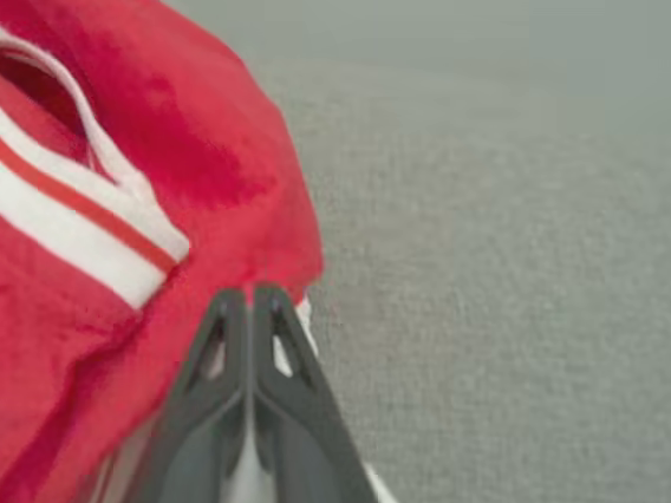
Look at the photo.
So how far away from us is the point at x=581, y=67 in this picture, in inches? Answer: 24.7 inches
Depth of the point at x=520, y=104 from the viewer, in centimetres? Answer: 32.0 centimetres
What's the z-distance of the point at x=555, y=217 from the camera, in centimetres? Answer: 25.5 centimetres
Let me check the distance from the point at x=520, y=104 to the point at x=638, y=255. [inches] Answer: 4.2 inches
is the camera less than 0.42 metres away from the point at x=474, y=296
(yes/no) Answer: yes
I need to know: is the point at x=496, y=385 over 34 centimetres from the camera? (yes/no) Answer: no
